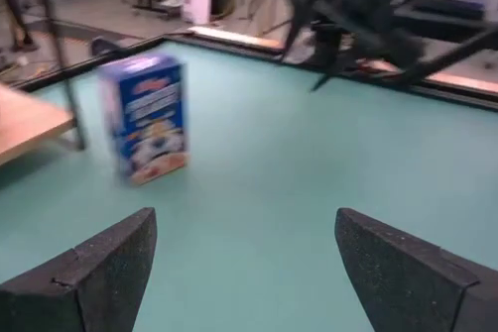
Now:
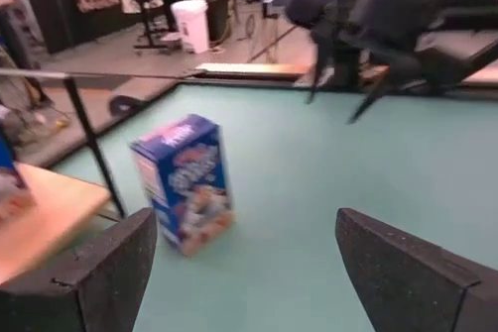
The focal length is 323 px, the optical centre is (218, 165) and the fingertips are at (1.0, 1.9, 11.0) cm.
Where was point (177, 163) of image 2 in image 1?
[138, 91]
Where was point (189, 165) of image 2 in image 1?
[150, 95]
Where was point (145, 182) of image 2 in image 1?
[106, 111]
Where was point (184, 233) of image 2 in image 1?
[134, 163]
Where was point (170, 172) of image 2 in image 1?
[130, 100]
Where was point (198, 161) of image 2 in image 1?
[159, 93]
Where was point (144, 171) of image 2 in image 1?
[106, 98]
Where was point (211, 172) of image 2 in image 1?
[170, 107]
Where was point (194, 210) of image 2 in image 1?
[149, 143]
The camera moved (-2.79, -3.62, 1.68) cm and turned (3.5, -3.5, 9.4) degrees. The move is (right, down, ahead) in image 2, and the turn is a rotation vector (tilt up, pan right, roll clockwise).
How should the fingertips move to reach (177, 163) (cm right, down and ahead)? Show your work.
In image 1: (138, 91)
Lens distortion: small
With the camera's turn undone = (138, 91) rotated by (-3.5, 3.5, -9.4) degrees = (150, 124)
Disparity in y = 124 - 163 = -39 px
Pixels from centre = 124 - 165 = -41 px
Depth = (focal length * move down - pixels from centre * move ahead) / disparity = (323 * (-3.62) - (-41) * 1.68) / (-39) = (-1169.26 - (-68.88)) / (-39) = -1100.38 / (-39) = 28.2 cm
Right of the camera = (x - centre x) * depth / focal length = (177 - 218) * 28.2 / 323 = -3.6 cm
Down from the camera = (y - centre y) * depth / focal length = (163 - 165) * 28.2 / 323 = -0.2 cm
Offset = (right, down, depth) - fingertips = (-3.6, -0.2, 28.2) - (1.0, 1.9, 11.0) = (-4.6, -2.1, 17.2) cm
Is that point where the fingertips would close? no
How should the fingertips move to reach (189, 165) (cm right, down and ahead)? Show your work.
In image 1: (150, 95)
Lens distortion: small
With the camera's turn undone = (150, 95) rotated by (-3.5, 3.5, -9.4) degrees = (162, 126)
Disparity in y = 126 - 165 = -39 px
Pixels from centre = 126 - 165 = -39 px
Depth = (focal length * move down - pixels from centre * move ahead) / disparity = (323 * (-3.62) - (-39) * 1.68) / (-39) = (-1169.26 - (-65.52)) / (-39) = -1103.74 / (-39) = 28.3 cm
Right of the camera = (x - centre x) * depth / focal length = (189 - 218) * 28.3 / 323 = -2.5 cm
Down from the camera = (y - centre y) * depth / focal length = (165 - 165) * 28.3 / 323 = 0.0 cm
Offset = (right, down, depth) - fingertips = (-2.5, 0.0, 28.3) - (1.0, 1.9, 11.0) = (-3.5, -1.9, 17.3) cm
Is that point where the fingertips would close? no
